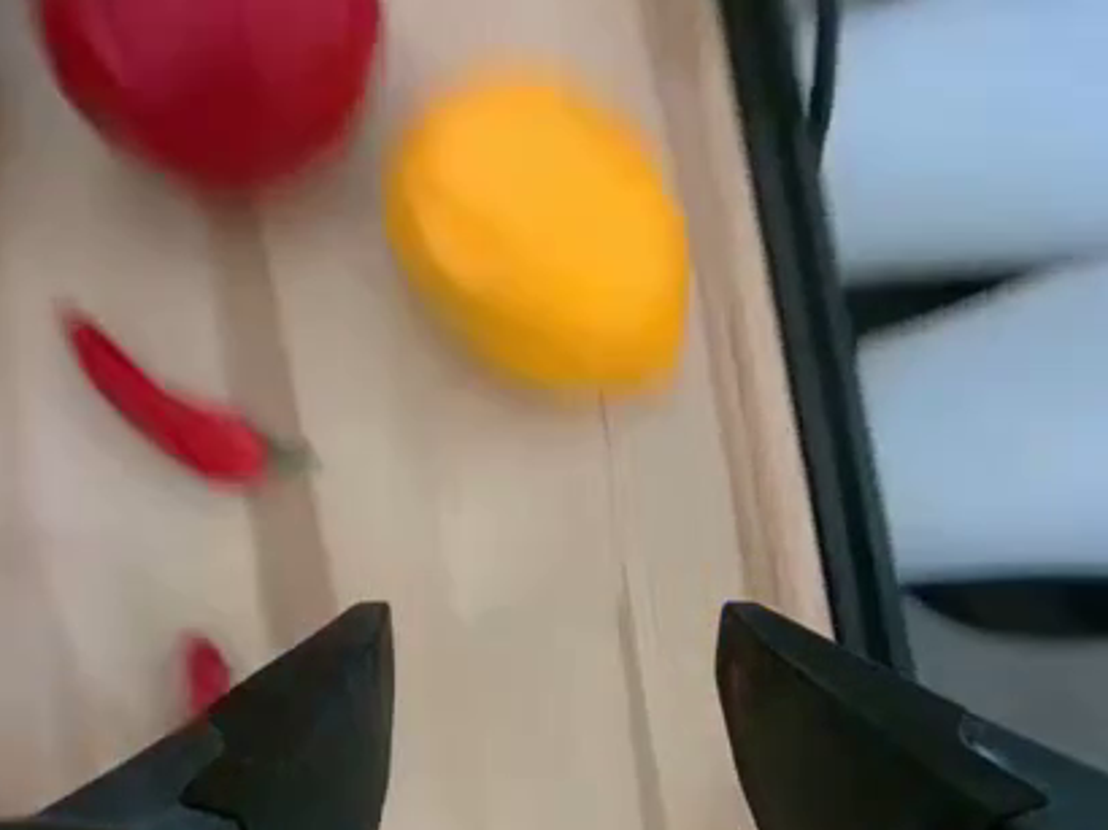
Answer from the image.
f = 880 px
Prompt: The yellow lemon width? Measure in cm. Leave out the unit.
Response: 5.2

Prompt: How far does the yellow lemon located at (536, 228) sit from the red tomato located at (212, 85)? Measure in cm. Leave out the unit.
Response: 6.4

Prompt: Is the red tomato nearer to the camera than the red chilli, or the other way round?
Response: red tomato

